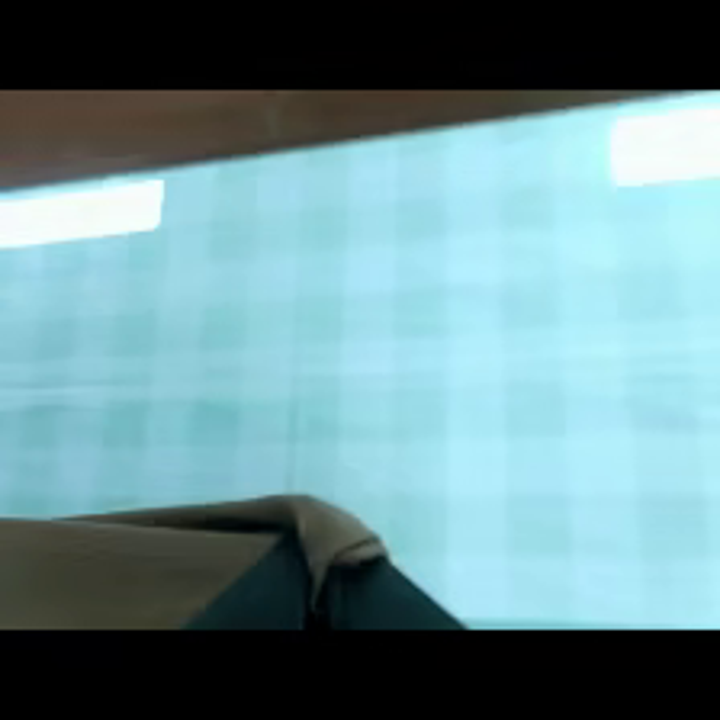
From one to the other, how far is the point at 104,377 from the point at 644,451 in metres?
0.415

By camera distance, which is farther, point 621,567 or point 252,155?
point 252,155

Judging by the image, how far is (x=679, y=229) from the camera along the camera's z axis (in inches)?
20.13

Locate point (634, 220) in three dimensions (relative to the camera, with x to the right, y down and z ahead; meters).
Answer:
(0.228, -0.127, 0.522)

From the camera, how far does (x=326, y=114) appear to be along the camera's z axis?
61.6 centimetres

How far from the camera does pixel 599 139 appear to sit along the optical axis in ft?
1.787

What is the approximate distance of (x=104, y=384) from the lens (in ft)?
2.010

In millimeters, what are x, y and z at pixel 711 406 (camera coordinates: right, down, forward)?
(255, 4, 473)

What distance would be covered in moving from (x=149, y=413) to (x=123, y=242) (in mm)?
161

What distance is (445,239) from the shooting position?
56.1 cm

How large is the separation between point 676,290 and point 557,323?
0.079 m

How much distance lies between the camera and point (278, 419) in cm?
56.0

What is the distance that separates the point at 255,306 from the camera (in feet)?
1.941

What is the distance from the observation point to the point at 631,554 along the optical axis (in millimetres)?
459

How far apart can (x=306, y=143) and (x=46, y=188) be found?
0.823ft

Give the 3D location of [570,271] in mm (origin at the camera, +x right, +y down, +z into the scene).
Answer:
(184, -92, 526)

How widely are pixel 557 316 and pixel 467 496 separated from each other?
143mm

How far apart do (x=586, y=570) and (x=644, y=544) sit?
1.51 inches

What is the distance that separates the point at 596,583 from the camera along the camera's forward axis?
18.08 inches
